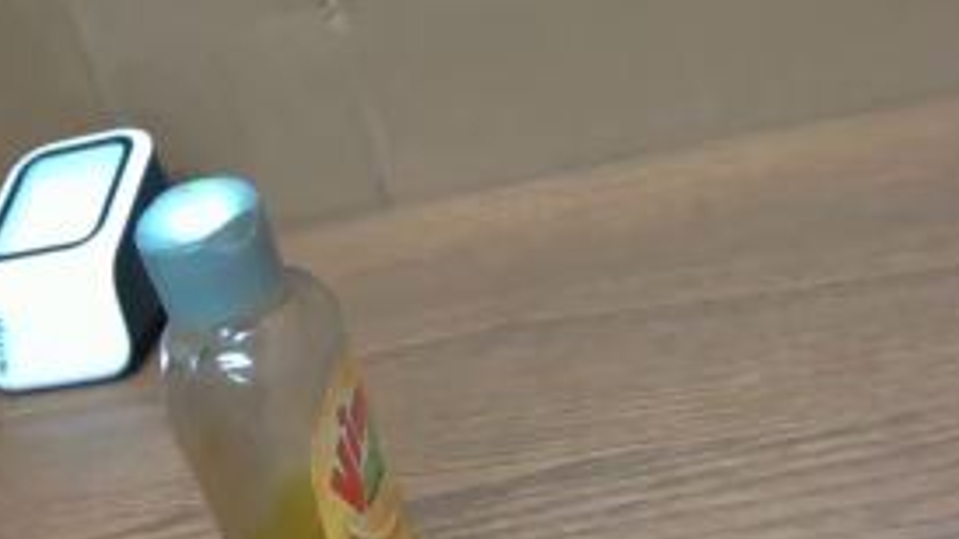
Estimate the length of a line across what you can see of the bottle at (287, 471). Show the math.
Actual size ≈ 4.6 cm
Endpoints: (206, 502), (376, 438)
Apparent size = sqrt((376 - 206)^2 + (502 - 438)^2) = 182 px
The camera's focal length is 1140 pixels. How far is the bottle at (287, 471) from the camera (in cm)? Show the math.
Depth = focal length * actual size / apparent size = 1140 * 4.6 / 182 = 28.8 cm
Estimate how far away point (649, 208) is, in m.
0.568
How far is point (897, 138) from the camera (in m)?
0.559
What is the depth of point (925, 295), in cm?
43.6
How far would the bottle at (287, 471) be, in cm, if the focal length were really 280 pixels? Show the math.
Depth = focal length * actual size / apparent size = 280 * 4.6 / 182 = 7.1 cm
